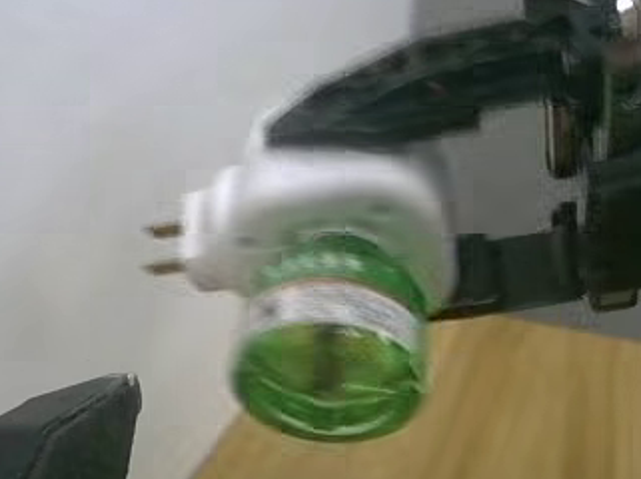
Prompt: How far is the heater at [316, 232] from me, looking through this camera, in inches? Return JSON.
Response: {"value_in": 6.4}

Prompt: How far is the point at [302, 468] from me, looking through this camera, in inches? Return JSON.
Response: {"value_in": 15.1}

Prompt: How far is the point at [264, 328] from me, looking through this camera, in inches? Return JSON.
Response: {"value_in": 5.8}

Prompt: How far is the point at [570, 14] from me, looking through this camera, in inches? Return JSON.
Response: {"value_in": 6.9}

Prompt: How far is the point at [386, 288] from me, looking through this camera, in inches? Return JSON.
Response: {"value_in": 5.9}

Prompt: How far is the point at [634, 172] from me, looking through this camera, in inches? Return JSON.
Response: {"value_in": 6.5}

